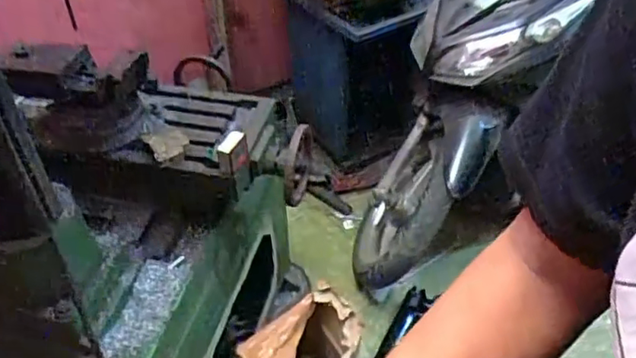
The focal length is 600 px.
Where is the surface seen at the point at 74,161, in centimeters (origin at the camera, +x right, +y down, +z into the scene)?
(-42.1, -3.1, 104.1)

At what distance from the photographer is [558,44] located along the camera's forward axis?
4.246 ft

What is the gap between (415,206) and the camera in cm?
152.0

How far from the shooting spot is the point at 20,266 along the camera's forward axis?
2.991 ft

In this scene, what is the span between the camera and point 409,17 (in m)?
1.57

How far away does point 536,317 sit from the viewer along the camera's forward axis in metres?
0.43

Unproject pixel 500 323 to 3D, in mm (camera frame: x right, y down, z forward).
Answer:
(133, 105, 439)

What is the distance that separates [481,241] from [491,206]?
0.491 ft

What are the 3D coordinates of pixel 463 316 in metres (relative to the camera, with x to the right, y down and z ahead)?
(0.109, 0.103, 0.449)

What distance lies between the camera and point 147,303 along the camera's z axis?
1.01 m

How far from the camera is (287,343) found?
107.6cm

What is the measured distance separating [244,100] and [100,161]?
0.963 feet

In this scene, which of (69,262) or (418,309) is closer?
(69,262)

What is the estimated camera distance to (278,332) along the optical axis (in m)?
1.08

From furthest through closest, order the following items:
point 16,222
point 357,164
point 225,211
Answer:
1. point 357,164
2. point 225,211
3. point 16,222

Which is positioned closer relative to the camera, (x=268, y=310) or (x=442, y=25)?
(x=442, y=25)

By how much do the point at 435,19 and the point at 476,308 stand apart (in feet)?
3.42

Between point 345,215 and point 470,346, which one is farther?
point 345,215

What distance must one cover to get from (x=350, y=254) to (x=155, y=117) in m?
0.81

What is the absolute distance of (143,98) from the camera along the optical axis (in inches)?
44.23

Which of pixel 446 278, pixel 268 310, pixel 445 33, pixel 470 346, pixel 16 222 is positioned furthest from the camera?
pixel 446 278

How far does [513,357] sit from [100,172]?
0.81 metres

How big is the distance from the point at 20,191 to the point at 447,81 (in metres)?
0.91
